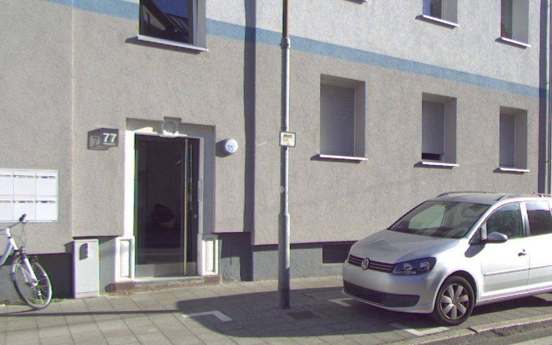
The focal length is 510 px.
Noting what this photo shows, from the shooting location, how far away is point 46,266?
6.81 m

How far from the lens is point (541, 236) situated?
22.6 feet

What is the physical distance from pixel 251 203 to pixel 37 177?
3.22 metres

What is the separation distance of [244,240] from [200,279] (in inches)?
38.6

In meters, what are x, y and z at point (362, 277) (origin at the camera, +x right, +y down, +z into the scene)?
(1.14, 1.33, 6.54)

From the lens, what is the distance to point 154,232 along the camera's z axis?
10.8 metres

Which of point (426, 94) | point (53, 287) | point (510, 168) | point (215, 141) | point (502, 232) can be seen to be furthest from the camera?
point (510, 168)

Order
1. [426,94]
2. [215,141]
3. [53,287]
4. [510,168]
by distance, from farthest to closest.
[510,168], [426,94], [215,141], [53,287]

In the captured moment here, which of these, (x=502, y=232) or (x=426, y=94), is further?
(x=426, y=94)

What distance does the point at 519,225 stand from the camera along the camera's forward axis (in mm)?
6891

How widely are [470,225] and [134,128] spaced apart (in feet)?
17.1

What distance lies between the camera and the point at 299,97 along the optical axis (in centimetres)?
927

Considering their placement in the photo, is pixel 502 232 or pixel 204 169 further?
pixel 204 169

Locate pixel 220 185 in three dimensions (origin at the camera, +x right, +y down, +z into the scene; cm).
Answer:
(-90, 21, 862)

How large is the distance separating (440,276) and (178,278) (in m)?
4.26

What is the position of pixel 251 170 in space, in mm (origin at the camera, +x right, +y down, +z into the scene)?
(-405, -28, 8871)

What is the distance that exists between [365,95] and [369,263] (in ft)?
14.7

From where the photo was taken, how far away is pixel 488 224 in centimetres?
654

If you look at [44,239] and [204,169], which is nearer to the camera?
[44,239]

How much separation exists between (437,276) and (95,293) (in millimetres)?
4854

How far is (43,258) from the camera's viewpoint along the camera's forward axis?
7466mm

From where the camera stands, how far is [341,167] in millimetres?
9628

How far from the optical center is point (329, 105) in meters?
10.0
